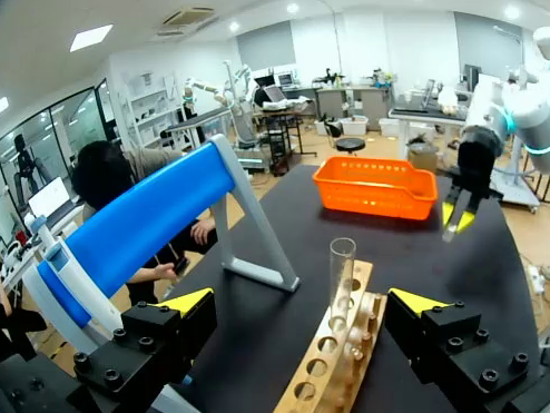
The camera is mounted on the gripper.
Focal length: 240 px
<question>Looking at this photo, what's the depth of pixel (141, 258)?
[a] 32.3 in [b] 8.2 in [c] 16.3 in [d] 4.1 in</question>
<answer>[b] 8.2 in</answer>
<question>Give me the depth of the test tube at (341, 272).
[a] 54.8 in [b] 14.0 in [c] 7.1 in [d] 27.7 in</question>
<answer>[c] 7.1 in</answer>
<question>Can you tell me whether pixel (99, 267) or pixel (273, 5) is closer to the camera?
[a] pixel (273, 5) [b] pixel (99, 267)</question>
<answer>[b] pixel (99, 267)</answer>
